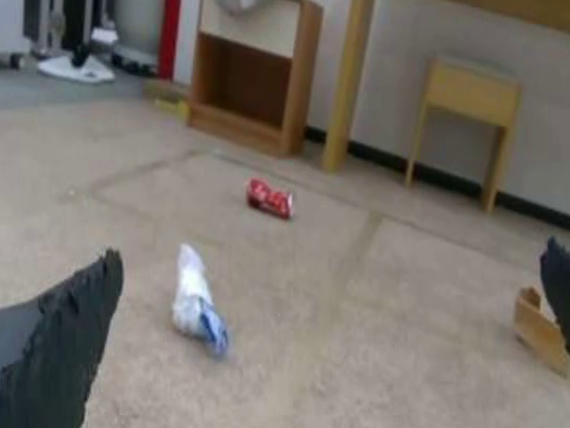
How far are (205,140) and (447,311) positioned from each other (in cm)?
108.4

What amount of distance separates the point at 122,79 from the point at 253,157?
108.6 centimetres

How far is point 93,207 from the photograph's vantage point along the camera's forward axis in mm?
1137

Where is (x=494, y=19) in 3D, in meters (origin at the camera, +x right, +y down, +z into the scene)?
(0.851, -0.588, 2.135)

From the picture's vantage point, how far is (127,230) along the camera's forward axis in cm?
106.8

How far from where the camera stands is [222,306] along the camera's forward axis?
34.94 inches

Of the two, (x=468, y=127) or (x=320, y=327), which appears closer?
(x=320, y=327)

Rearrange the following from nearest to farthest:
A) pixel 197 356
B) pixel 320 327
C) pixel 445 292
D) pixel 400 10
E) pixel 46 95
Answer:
pixel 197 356 < pixel 320 327 < pixel 445 292 < pixel 46 95 < pixel 400 10

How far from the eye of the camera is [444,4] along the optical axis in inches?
86.08

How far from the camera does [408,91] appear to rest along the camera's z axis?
2272 millimetres

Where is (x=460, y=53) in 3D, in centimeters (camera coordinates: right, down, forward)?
(73.2, -49.8, 218.8)

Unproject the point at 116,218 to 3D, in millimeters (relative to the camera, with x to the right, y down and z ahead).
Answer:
(-359, 9, 1109)

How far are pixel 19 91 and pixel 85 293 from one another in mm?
2000

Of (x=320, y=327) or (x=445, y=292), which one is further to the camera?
(x=445, y=292)

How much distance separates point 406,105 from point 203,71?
877 millimetres

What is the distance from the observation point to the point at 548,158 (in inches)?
83.95

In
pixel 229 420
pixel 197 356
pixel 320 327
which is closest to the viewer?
pixel 229 420

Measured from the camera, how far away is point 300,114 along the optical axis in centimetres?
210.4

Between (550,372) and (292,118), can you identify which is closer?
(550,372)

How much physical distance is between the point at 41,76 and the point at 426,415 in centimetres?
203.3

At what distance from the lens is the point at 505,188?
7.190 ft

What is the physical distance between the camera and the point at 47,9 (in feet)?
8.09

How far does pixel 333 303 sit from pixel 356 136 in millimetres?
1427
